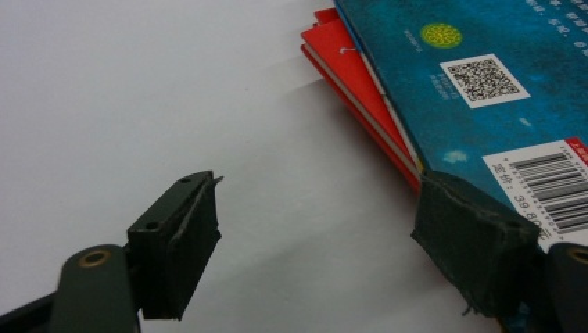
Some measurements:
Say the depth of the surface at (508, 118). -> 0.101 m
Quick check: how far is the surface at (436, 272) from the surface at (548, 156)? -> 0.064 m
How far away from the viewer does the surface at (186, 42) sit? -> 0.212 m
